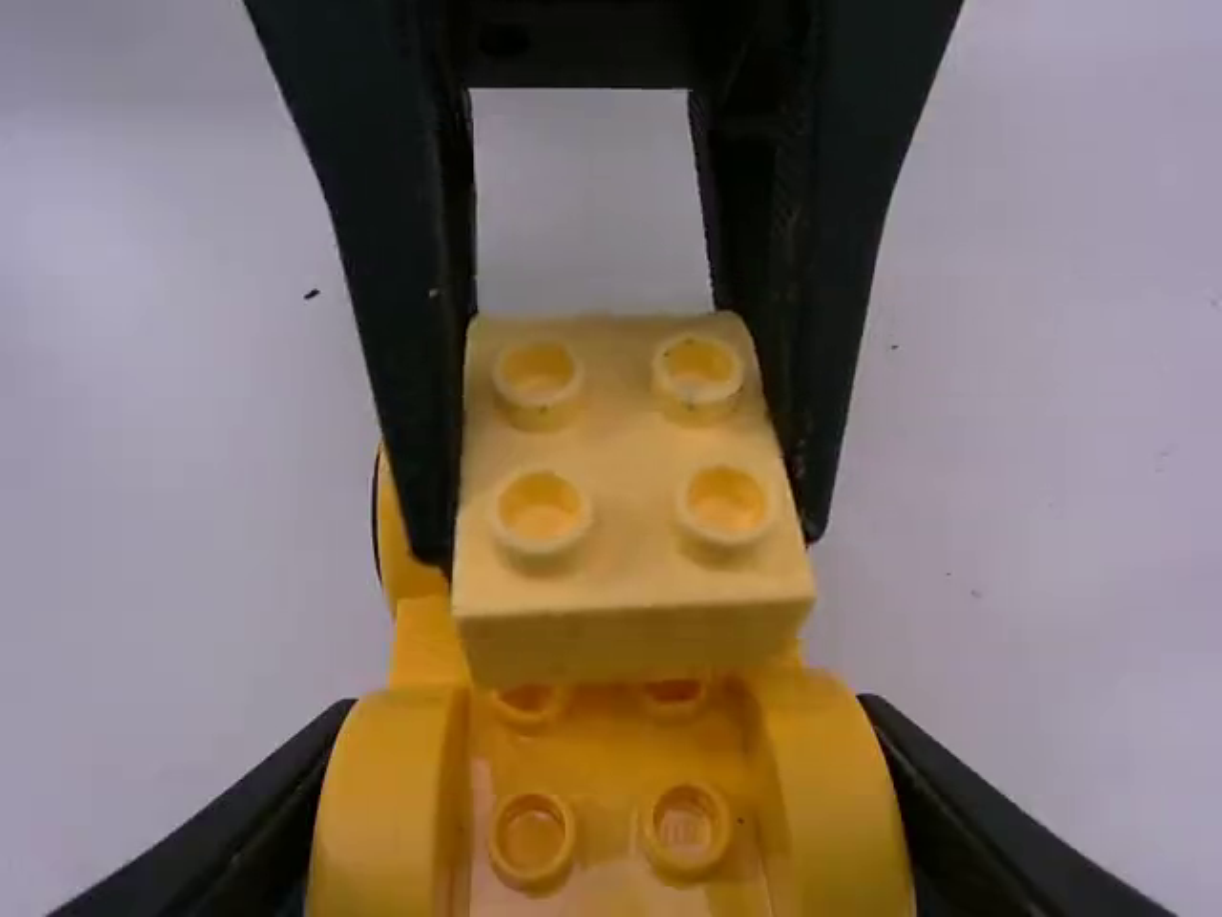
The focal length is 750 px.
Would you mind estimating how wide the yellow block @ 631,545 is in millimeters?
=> 32
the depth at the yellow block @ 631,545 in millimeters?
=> 71
